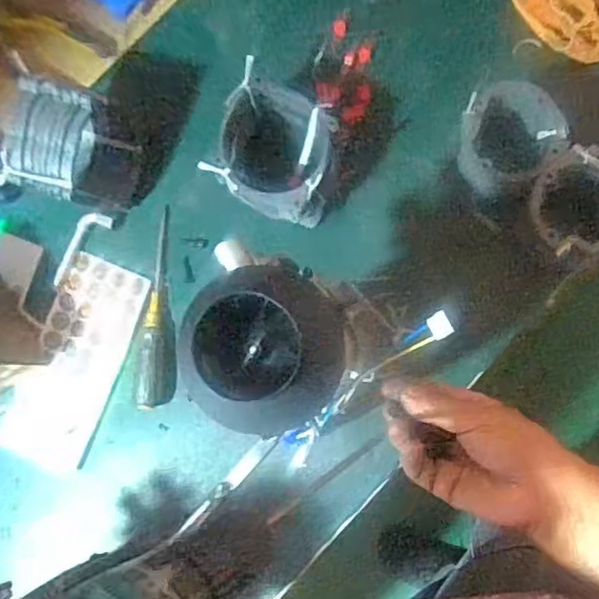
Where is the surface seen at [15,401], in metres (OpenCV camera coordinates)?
(-0.329, 0.135, 0.807)

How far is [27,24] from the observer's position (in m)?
0.825

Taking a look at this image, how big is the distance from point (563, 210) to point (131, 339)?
19.88 inches

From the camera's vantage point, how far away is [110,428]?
0.763 metres

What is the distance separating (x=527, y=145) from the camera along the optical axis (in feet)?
2.033

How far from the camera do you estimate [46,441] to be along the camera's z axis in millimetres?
788

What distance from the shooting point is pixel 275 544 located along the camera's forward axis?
0.686 m

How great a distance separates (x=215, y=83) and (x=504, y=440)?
560 millimetres

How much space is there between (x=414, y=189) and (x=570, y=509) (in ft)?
1.438

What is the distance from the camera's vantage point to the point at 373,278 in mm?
701

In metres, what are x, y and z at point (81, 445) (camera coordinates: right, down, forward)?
(-0.249, 0.183, 0.770)

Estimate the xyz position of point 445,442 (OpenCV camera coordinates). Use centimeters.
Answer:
(11.1, 10.8, 43.2)

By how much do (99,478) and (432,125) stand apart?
0.575 meters

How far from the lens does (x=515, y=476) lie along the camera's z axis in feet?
1.265

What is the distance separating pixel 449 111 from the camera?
72.5 cm

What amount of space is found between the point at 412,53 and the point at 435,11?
2.01 inches

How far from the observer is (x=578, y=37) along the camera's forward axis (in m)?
0.655
